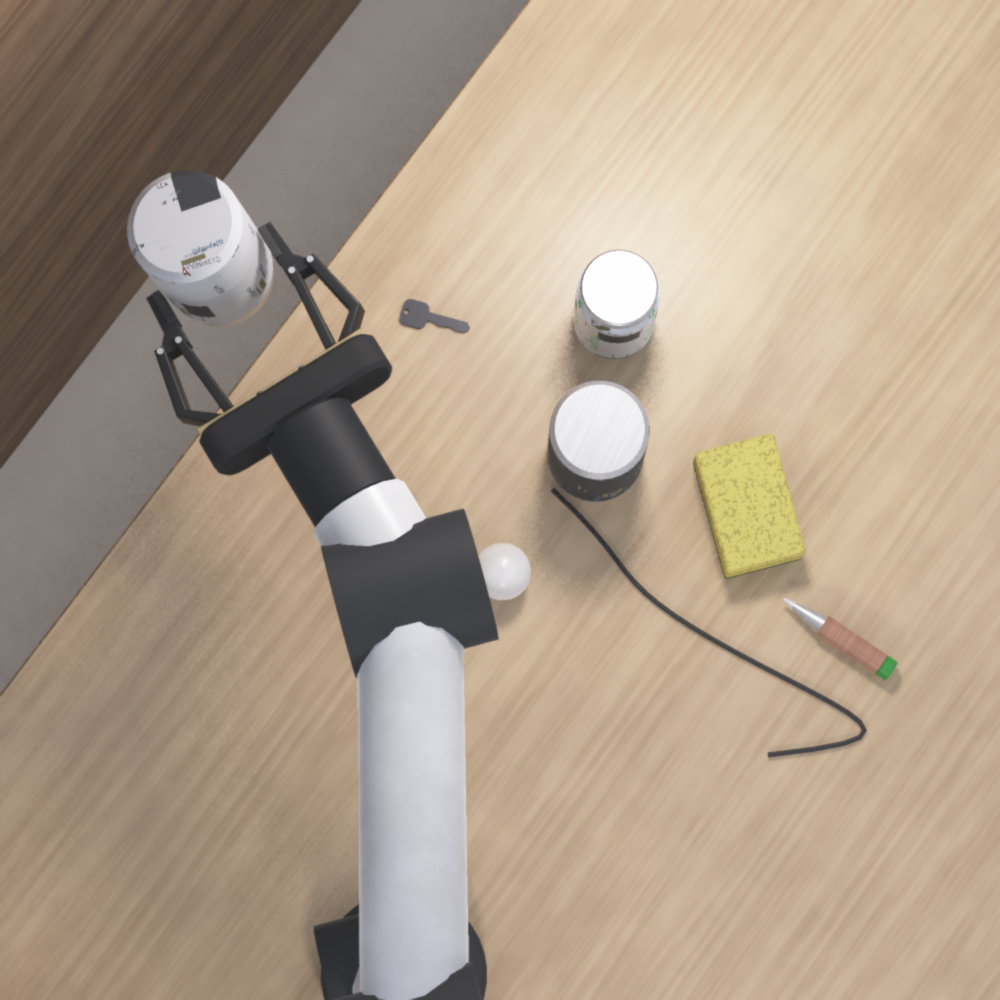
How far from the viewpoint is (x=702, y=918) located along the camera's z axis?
7.951 feet

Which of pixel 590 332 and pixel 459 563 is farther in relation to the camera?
pixel 590 332

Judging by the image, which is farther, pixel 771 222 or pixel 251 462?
pixel 771 222

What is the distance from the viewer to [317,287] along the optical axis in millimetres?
2501

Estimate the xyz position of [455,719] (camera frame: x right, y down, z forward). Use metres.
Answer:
(-0.030, 0.148, 2.174)

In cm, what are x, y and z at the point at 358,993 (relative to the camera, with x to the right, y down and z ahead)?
(-9.4, 32.7, 213.6)

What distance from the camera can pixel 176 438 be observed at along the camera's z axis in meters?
3.132

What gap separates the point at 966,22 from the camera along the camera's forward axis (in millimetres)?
2536

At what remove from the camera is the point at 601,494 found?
2.437m

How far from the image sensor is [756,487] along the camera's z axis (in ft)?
8.015

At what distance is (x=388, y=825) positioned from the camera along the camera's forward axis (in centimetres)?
214.2

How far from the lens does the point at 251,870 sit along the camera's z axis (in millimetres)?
2429

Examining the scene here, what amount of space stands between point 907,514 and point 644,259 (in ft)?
0.957

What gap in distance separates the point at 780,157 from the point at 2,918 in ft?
2.741

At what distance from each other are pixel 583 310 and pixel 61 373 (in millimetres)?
849

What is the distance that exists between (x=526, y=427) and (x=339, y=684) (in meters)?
0.244

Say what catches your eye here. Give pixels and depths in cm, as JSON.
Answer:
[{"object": "sponge", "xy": [749, 506], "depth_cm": 244.0}]

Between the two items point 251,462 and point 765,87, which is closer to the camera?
point 251,462
